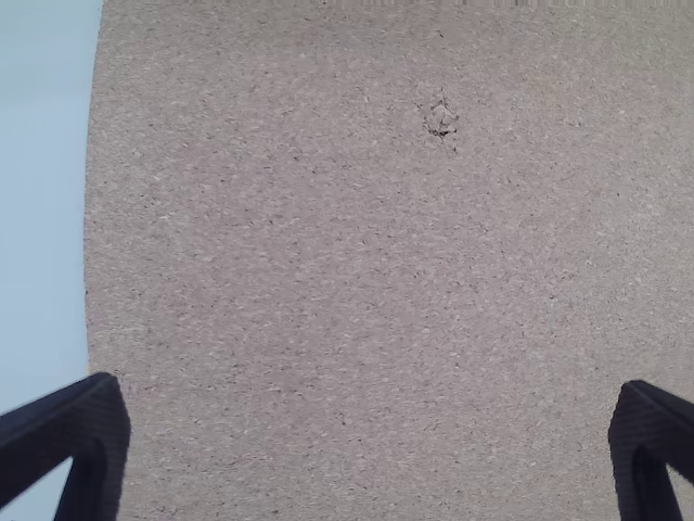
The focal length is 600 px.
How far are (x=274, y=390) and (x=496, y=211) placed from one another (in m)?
0.093

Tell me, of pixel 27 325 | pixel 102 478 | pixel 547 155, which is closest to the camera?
pixel 102 478

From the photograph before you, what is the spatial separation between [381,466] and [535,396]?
5.8cm

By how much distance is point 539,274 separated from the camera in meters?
0.199

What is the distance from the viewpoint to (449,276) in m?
0.194

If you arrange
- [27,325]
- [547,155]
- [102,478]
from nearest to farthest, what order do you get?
[102,478], [27,325], [547,155]

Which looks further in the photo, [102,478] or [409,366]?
[409,366]

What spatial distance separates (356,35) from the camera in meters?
0.190

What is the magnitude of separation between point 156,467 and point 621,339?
0.171 m

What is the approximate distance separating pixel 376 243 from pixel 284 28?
8.0cm

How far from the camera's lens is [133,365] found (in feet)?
0.584

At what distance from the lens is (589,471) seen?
0.665 ft

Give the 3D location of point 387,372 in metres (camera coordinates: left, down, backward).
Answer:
(-0.004, 0.032, -0.191)

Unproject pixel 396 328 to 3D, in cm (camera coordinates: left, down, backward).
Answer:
(-0.7, 1.8, -19.1)

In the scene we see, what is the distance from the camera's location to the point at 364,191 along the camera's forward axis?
0.190 metres

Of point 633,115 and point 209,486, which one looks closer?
point 209,486

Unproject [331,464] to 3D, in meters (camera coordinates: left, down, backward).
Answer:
(0.014, 0.063, -0.187)

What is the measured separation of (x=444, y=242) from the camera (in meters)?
0.194

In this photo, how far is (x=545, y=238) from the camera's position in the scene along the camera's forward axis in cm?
20.0

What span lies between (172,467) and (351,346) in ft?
0.240

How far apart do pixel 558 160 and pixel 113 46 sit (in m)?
0.164

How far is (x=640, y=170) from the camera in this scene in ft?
0.675

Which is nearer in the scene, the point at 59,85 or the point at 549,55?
the point at 59,85
